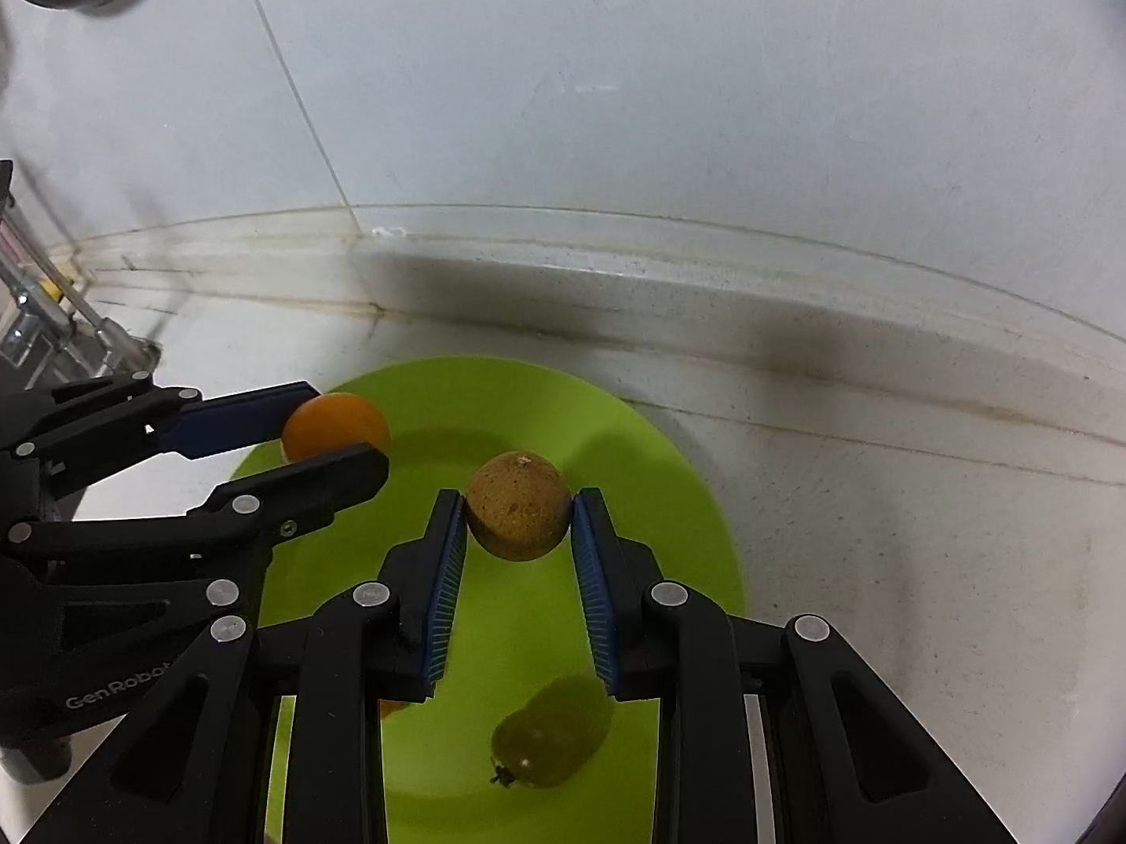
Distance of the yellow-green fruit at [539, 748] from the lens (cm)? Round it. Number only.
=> 11
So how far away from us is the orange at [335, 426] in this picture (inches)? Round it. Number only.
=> 6
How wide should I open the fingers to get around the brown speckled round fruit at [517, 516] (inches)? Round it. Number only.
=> 1
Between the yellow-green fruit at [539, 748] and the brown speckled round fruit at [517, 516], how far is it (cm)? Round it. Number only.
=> 7
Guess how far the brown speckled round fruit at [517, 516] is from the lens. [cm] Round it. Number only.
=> 10
